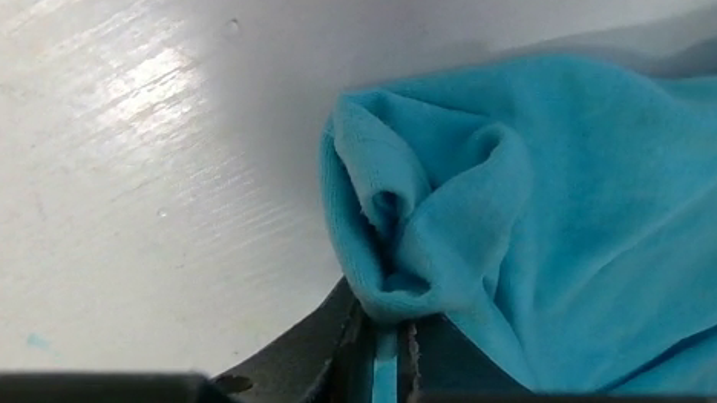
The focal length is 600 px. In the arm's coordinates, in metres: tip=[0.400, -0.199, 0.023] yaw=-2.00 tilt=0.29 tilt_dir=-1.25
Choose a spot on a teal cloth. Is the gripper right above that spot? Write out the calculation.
Teal cloth: at (622, 230)
Where the gripper would land: (381, 239)
Error right in the picture ≈ 0.063 m
Error up in the picture ≈ 0.002 m
Picture right, in the arm's axes = (cos(yaw), sin(yaw)) = (cos(-2.00), sin(-2.00)) = (-0.416, -0.909)
Picture up, in the arm's axes = (-sin(yaw), cos(yaw)) = (0.909, -0.416)
Move = error right × picture right + error up × picture up = 0.063 × (-0.416, -0.909) + 0.002 × (0.909, -0.416) = (-0.024, -0.058) m
New position = tip + move = (0.400, -0.199) + (-0.024, -0.058) = (0.376, -0.257) m
Length of the move = √((-0.024)² + (-0.058)²) = 0.063 m
Lined up (within 0.02 m)? 0.063 ≥ 0.02, so no
